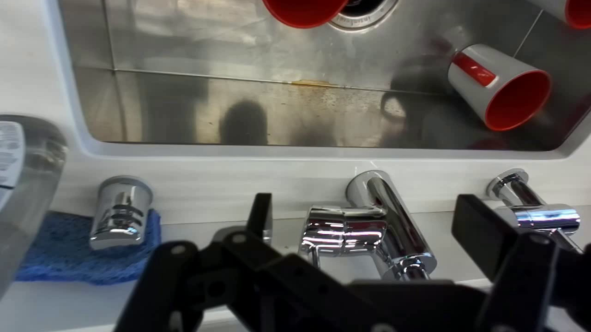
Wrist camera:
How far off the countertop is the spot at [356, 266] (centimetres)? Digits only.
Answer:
7
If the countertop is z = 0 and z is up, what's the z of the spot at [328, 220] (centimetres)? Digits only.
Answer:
6
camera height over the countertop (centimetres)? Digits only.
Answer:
25
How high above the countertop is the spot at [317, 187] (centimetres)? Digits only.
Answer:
0
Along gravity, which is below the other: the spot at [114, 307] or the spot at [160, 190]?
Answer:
spot at [160, 190]
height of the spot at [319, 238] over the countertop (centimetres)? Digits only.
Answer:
7
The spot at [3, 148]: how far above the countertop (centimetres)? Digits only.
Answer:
4
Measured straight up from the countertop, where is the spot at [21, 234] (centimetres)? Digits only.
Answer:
10
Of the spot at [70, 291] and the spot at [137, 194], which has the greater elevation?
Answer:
spot at [70, 291]
